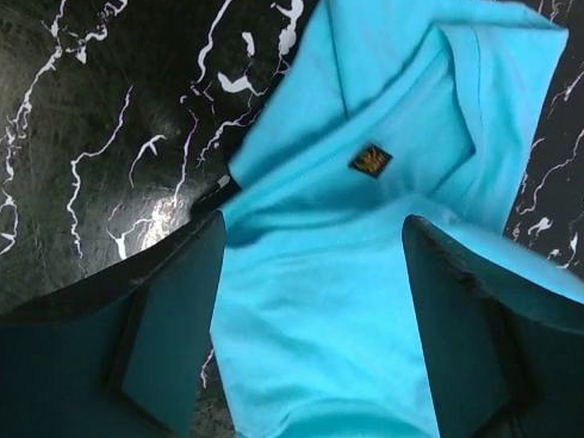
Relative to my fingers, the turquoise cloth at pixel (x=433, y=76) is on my right.
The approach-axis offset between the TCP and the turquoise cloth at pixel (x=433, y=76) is 0.125m.
